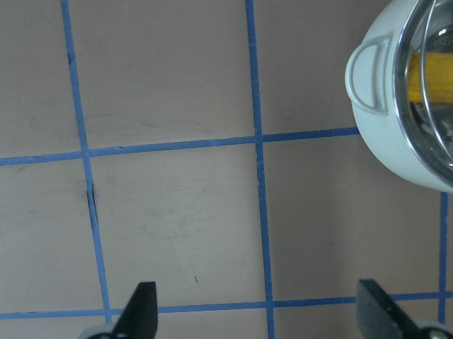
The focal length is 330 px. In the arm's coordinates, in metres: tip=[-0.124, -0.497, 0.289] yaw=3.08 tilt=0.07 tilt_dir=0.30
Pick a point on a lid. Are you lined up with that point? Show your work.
Lid: at (423, 59)
Where the gripper would land: (251, 185)
Gap right in the picture ≈ 0.164 m
Gap up in the picture ≈ 0.140 m
Picture right, in the arm's axes = (cos(yaw), sin(yaw)) = (cos(3.08), sin(3.08)) = (-0.998, 0.062)
Picture up, in the arm's axes = (-sin(yaw), cos(yaw)) = (-0.062, -0.998)
Move = gap right * picture right + gap up * picture up = 0.164 * (-0.998, 0.062) + 0.140 * (-0.062, -0.998) = (-0.172, -0.130) m
Goal = tip + move = (-0.124, -0.497) + (-0.172, -0.130) = (-0.296, -0.627) m
Distance to move = sqrt((-0.172)^2 + (-0.130)^2) = 0.216 m
Lined up (within 0.02 m)? 0.216 >= 0.02, so no
